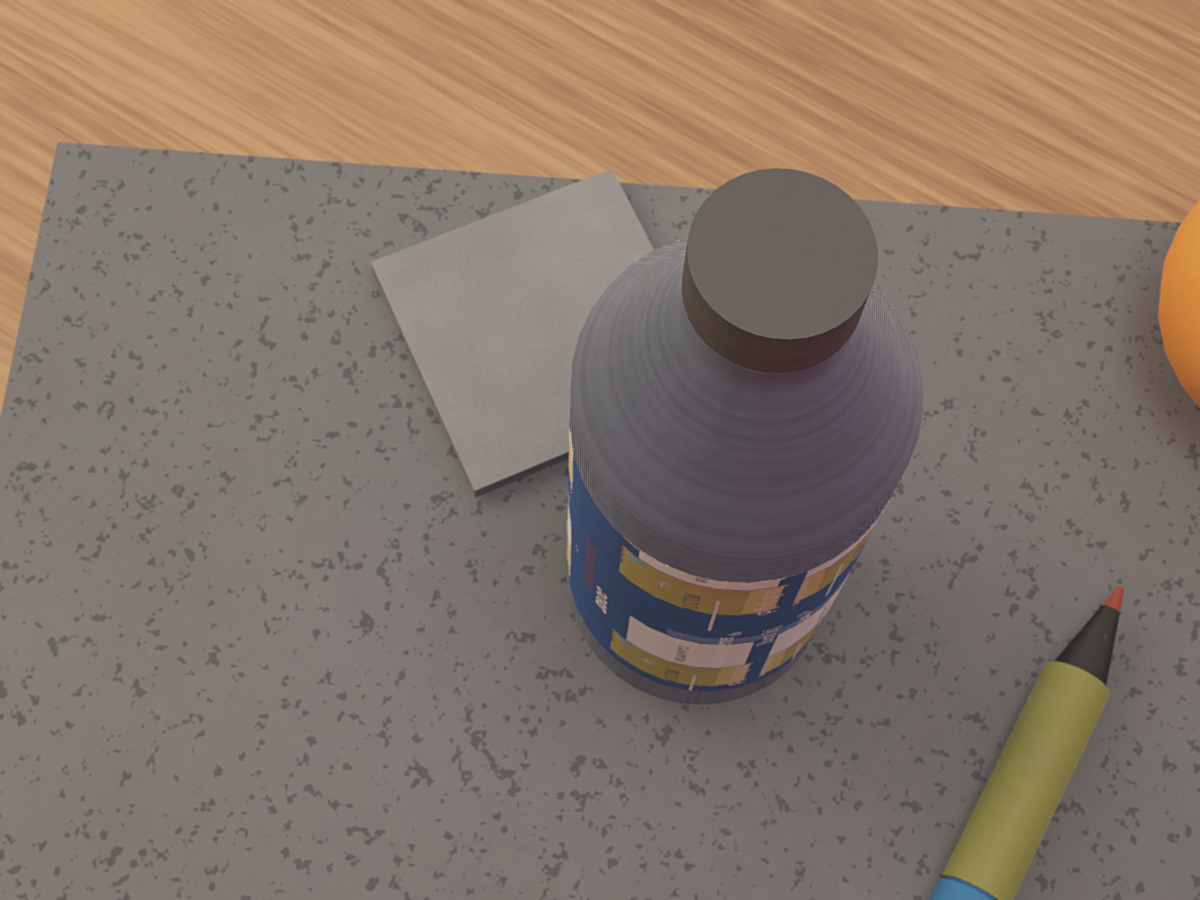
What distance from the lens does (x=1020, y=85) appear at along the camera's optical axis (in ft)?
1.605

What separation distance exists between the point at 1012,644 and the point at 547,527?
120mm

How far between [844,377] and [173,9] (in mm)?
283

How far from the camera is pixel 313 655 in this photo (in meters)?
0.425

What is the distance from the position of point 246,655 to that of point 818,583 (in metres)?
0.157

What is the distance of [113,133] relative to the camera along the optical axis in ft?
1.565

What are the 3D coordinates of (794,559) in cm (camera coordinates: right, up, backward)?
(3.6, -2.0, -31.4)

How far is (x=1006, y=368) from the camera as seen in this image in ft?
1.500

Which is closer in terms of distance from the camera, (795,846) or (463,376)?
(795,846)

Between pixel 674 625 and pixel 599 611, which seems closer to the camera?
pixel 674 625

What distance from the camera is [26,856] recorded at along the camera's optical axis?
0.406m

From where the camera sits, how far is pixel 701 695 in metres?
0.414

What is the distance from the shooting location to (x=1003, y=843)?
0.396 m

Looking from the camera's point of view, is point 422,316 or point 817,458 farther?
point 422,316

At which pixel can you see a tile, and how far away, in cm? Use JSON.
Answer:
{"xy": [510, 320], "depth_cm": 45.3}

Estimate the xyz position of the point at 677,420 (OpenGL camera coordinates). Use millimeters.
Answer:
(13, 5, -295)

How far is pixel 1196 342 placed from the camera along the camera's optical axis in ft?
1.355

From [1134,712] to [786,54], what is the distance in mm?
205
